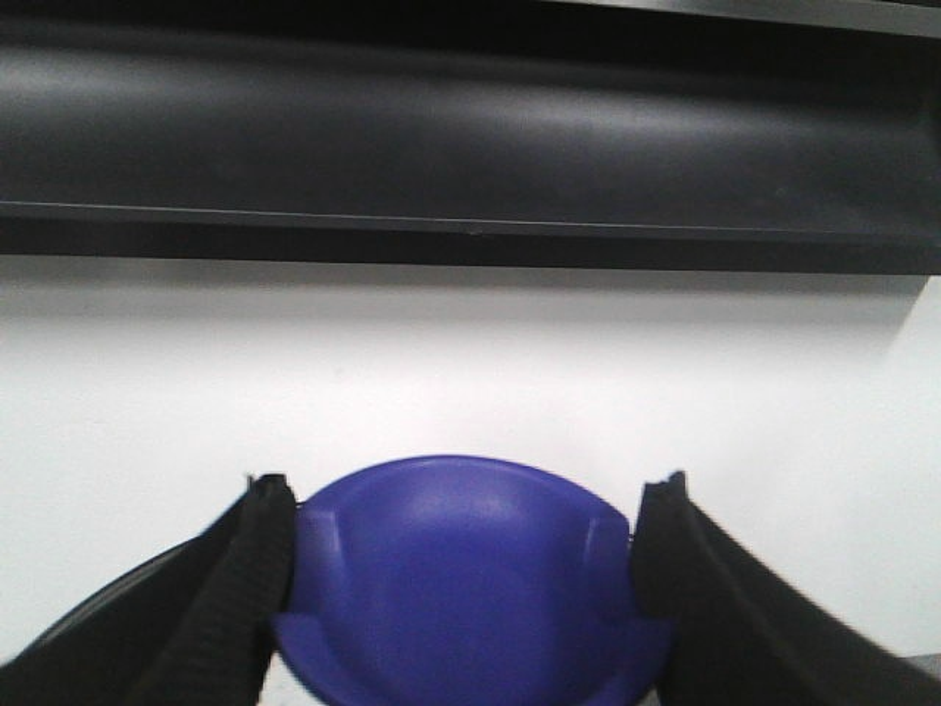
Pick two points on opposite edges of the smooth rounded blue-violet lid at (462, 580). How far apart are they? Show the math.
Actual span ~ 5.1 cm
Edge pixels: (294, 580), (628, 580)
Apparent span = 628 - 294 = 334 px
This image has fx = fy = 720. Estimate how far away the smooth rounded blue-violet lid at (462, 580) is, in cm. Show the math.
Depth = focal length * actual span / apparent span = 720 * 5.1 / 334 = 11.0 cm
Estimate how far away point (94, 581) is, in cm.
41.9
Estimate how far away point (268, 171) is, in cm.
32.4
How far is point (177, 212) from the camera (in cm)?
30.5
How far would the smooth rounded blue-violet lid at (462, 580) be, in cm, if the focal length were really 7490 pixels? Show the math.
Depth = focal length * actual span / apparent span = 7490 * 5.1 / 334 = 114.4 cm
